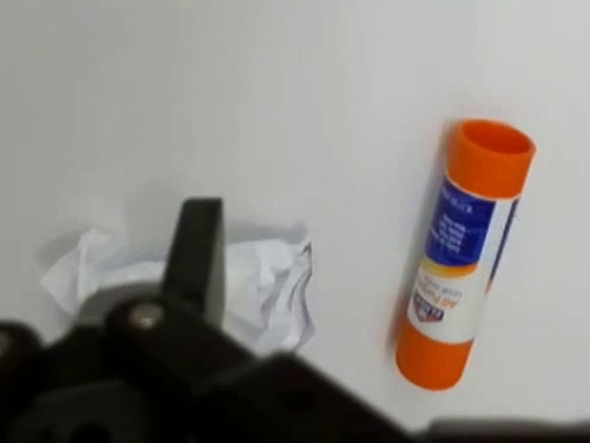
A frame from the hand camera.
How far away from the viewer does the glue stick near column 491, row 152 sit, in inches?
11.1
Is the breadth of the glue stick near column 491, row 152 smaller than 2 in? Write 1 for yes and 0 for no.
1
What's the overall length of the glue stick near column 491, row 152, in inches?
4.0
